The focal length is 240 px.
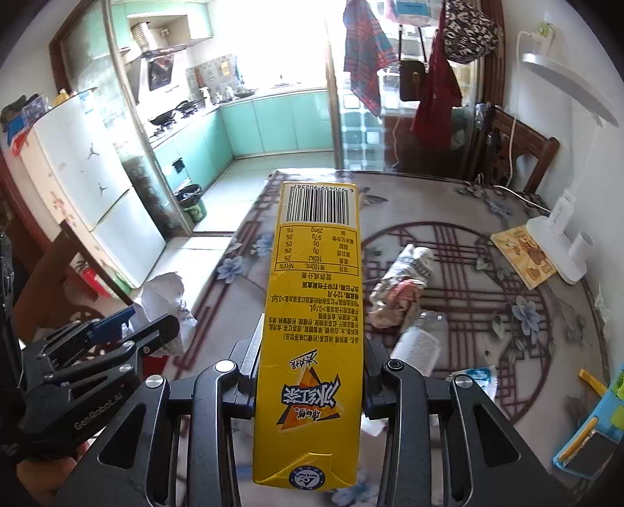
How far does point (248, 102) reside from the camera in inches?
86.22

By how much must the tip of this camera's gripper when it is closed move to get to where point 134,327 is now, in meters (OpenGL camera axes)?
(-0.144, -0.023, -0.024)

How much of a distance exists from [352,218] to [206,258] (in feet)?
5.55

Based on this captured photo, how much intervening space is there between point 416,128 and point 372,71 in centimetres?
30.5

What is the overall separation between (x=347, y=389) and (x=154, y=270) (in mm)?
1970

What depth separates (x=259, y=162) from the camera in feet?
8.56

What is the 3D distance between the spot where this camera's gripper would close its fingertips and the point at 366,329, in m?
0.24

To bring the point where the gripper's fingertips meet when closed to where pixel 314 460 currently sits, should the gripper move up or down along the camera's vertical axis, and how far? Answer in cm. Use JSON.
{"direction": "down", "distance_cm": 3.5}

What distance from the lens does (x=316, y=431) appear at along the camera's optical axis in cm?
6.6

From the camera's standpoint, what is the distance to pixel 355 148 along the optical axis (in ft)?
3.63

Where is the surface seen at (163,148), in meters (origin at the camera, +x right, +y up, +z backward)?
(-1.229, 0.919, -1.627)

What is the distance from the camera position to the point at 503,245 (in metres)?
0.39

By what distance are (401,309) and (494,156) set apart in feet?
2.91

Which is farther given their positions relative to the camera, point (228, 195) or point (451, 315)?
point (228, 195)

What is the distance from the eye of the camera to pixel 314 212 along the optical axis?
102 mm

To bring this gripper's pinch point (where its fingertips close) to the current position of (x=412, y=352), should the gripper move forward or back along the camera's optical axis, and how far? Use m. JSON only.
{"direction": "forward", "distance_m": 0.118}

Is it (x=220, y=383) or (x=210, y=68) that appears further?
(x=210, y=68)

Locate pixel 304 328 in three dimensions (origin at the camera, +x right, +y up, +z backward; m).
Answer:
(-0.001, -0.026, -0.083)

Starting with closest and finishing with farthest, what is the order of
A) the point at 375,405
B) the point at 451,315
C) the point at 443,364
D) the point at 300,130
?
the point at 375,405 < the point at 443,364 < the point at 451,315 < the point at 300,130

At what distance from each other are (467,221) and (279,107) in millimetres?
2411

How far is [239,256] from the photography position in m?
0.48

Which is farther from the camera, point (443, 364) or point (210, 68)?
point (210, 68)

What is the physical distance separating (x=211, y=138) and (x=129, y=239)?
58.32 inches

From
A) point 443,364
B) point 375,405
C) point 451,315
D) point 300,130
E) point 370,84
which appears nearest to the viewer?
point 375,405

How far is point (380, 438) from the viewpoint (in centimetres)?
22.5

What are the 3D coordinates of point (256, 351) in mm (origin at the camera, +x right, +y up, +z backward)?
(-21, -38, -88)

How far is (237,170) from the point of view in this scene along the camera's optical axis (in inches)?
100.67
